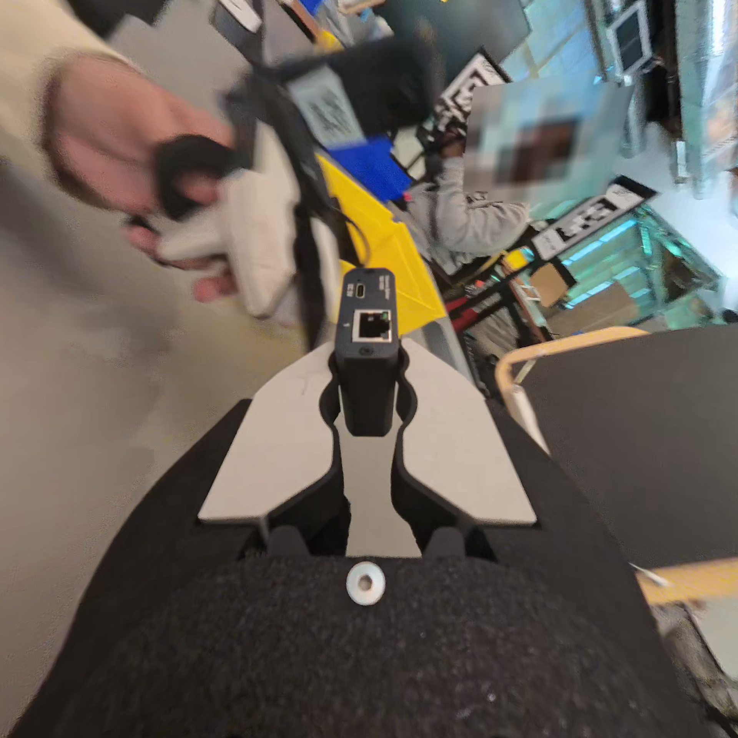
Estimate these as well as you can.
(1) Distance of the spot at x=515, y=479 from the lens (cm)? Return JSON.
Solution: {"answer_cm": 7.0}
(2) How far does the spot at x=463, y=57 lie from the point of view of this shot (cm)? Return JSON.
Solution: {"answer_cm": 296.5}
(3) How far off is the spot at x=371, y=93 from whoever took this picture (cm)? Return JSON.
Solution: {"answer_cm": 17.2}
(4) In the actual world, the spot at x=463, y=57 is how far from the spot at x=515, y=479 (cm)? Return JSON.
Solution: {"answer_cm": 426.7}
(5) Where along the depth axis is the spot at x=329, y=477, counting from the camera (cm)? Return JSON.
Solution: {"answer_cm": 7.1}
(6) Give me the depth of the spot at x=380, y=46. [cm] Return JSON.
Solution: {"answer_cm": 15.4}
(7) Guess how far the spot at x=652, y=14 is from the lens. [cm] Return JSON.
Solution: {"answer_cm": 357.7}
